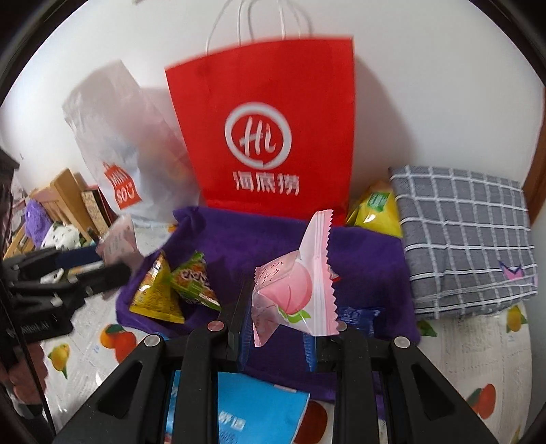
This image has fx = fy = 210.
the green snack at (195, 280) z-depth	227 millimetres.
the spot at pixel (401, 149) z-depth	289 millimetres.
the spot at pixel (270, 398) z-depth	124 millimetres.
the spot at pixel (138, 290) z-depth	215 millimetres.
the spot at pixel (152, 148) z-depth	266 millimetres.
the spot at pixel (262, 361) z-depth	194 millimetres.
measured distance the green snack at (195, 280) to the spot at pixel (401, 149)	365 millimetres.
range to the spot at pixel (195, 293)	221 millimetres.
